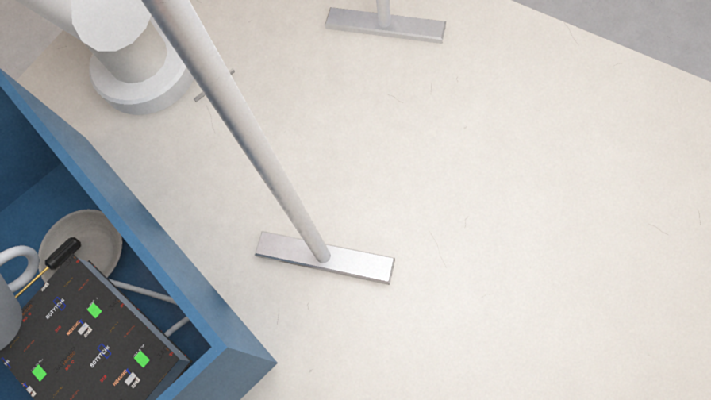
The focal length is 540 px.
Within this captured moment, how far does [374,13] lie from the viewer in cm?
72.9

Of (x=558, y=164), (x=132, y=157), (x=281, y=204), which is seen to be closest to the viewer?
(x=281, y=204)

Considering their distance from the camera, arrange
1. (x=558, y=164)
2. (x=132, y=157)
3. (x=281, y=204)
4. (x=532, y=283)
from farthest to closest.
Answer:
(x=132, y=157) → (x=558, y=164) → (x=532, y=283) → (x=281, y=204)

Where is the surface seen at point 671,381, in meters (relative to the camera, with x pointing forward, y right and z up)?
(0.543, 0.318, -0.182)

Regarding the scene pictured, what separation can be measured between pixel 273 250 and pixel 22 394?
0.32 metres

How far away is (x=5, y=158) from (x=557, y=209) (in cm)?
64.9

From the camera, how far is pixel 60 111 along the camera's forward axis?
74.0 cm

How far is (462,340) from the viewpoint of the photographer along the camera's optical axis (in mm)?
578

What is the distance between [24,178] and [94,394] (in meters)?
0.32

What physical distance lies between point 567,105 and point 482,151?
12.1 centimetres

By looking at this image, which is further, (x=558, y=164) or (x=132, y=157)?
(x=132, y=157)

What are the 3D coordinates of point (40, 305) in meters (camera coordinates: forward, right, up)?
(0.560, -0.326, -0.109)

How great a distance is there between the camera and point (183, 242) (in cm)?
65.2

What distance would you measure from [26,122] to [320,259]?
379 millimetres

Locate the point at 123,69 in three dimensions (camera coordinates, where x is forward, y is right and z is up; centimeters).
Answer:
(67.3, -28.9, 16.2)

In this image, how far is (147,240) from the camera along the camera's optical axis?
0.51 metres

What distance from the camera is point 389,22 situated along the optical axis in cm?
71.4

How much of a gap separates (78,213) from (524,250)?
0.53m

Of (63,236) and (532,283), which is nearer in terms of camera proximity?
(532,283)

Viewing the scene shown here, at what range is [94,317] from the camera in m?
0.55

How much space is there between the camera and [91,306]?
0.55 m

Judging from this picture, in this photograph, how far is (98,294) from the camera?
55.3 cm

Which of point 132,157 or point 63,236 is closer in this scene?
point 63,236
